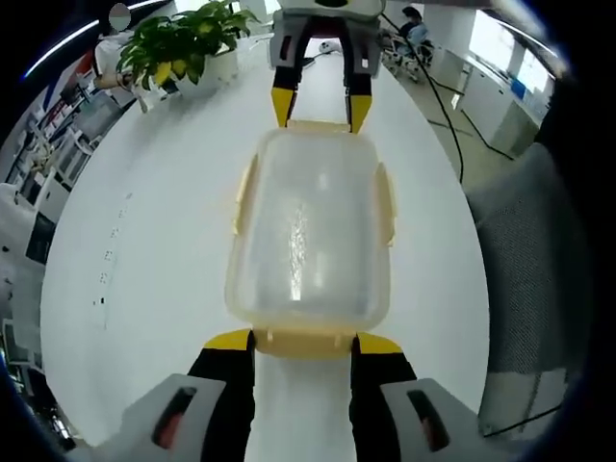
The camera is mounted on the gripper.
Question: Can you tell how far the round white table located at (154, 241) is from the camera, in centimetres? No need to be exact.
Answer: 24 centimetres

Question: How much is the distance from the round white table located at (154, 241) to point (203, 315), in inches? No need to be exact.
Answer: 6 inches

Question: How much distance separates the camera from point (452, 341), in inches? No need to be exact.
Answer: 7 inches

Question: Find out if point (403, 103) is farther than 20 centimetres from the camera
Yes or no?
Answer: yes

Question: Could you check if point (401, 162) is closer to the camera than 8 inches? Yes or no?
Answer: no

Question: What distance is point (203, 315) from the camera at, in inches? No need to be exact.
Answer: 8 inches

